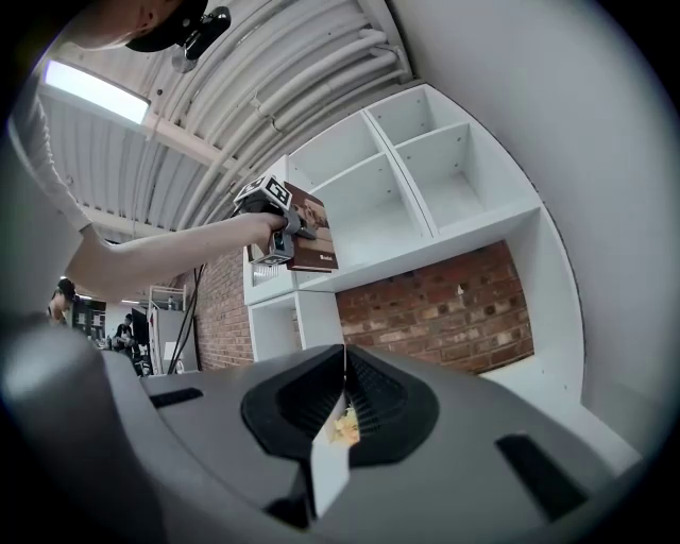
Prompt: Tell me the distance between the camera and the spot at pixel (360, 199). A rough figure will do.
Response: 612 millimetres

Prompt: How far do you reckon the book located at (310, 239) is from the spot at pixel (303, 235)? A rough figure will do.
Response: 34 millimetres

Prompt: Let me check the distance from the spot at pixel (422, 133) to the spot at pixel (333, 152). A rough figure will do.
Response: 459 millimetres

